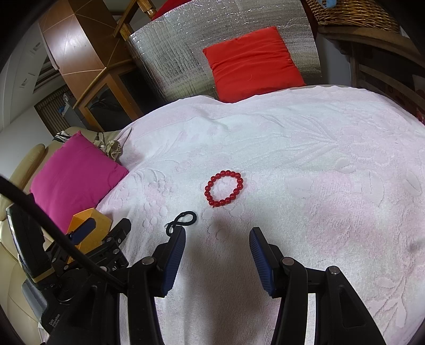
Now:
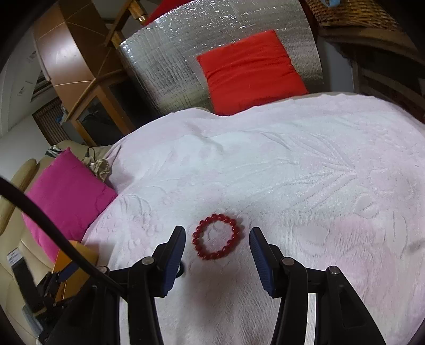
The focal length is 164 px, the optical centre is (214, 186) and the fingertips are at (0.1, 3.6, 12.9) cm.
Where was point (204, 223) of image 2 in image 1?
[214, 178]
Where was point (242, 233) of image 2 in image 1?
[245, 184]
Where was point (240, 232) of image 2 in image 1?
[244, 183]
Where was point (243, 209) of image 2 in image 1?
[245, 167]
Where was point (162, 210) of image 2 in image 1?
[176, 176]
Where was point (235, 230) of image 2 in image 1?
[239, 181]
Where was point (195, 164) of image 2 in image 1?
[204, 140]
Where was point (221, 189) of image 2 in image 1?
[227, 156]
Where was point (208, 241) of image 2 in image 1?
[217, 192]
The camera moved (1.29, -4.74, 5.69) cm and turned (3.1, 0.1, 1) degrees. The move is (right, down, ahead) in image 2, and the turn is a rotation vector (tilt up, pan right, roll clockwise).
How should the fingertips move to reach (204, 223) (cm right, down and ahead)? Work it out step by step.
Match in image 1: (214, 178)
Lens distortion: small
With the camera's turn undone = (214, 178) rotated by (-3.1, -0.1, -1) degrees = (214, 187)
Parallax in y = 187 - 223 = -36 px
Pixels from centre = 187 - 186 = 1 px
Depth = (focal length * move down - pixels from centre * move ahead) / parallax = (164 * (-4.74) - 1 * 5.69) / (-36) = (-777.36 - 5.69) / (-36) = -783.05 / (-36) = 21.8 cm
Right of the camera: about -1.5 cm
Down from the camera: about 5.0 cm
From the fingertips = (right, down, depth) - fingertips = (-1.5, 5.0, 21.8) - (0.1, 3.6, 12.9) = (-1.6, 1.4, 8.9) cm
Between the fingers? no
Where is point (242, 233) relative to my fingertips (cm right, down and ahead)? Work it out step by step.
Match in image 1: (245, 184)
Lens distortion: small
With the camera's turn undone = (245, 184) rotated by (-3.1, -0.1, -1) degrees = (245, 192)
Parallax in y = 192 - 233 = -41 px
Pixels from centre = 192 - 186 = 6 px
Depth = (focal length * move down - pixels from centre * move ahead) / parallax = (164 * (-4.74) - 6 * 5.69) / (-41) = (-777.36 - 34.14) / (-41) = -811.5 / (-41) = 19.8 cm
Right of the camera: about 3.4 cm
Down from the camera: about 5.9 cm
From the fingertips = (right, down, depth) - fingertips = (3.4, 5.9, 19.8) - (0.1, 3.6, 12.9) = (3.3, 2.3, 6.9) cm
Between the fingers? no
